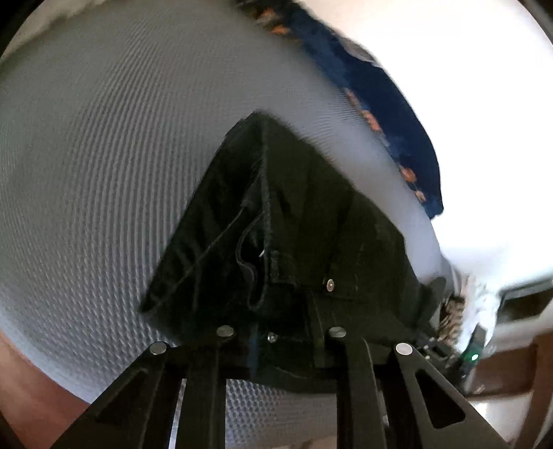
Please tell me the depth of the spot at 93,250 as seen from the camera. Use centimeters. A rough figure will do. 11 cm
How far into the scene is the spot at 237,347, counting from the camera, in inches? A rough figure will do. 3 in
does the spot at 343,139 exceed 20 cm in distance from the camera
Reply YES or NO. YES
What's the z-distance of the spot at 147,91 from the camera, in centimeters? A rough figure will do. 16 cm
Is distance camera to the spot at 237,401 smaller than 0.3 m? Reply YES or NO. YES
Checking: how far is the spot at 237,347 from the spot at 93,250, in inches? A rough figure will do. 5 in
